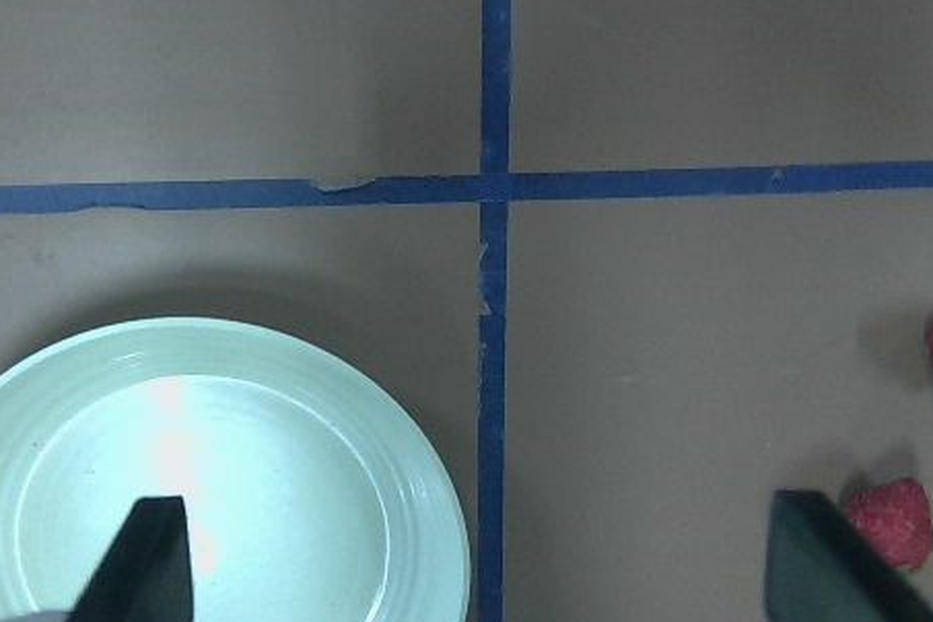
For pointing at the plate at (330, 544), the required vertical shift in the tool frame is down.
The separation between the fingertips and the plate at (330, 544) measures 21.4 cm.
